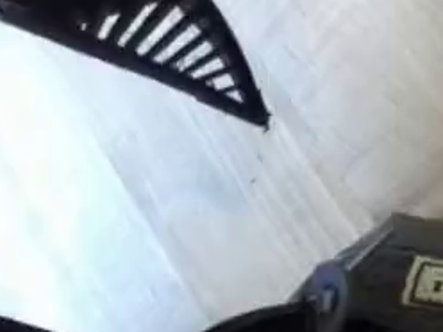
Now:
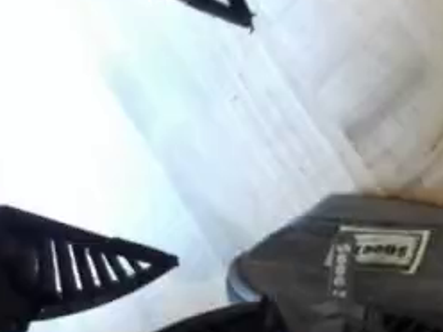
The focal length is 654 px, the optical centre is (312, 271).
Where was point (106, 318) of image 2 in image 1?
out of view
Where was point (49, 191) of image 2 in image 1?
[32, 274]
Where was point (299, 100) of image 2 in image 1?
[323, 184]
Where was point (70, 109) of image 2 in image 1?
[64, 187]
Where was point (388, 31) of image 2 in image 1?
[423, 116]
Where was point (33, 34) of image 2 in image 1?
[26, 108]
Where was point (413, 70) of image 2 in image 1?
out of view
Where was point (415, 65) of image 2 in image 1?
out of view
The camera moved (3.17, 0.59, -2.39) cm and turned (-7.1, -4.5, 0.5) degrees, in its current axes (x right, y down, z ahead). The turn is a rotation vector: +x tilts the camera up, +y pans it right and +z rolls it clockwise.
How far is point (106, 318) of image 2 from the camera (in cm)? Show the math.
Same point in image 1: out of view, so can't triangulate
Estimated depth ≈ 37.1 cm
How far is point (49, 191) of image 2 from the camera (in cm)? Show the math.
Same point in image 1: (32, 274)
Lens distortion: small
Without the rotation = (32, 274) rotated by (7.1, 4.5, -0.5) degrees = (89, 196)
Parallax in x = 89 - 49 = 40 px
Pixels from centre = 89 - 312 = -223 px
Depth = (focal length × move right - pixels from centre × move ahead) / parallax = (654 × 3.17 - (-223) × (-2.39)) / 40 = (2073.18 - 532.97) / 40 = 1540.21 / 40 = 38.5 cm
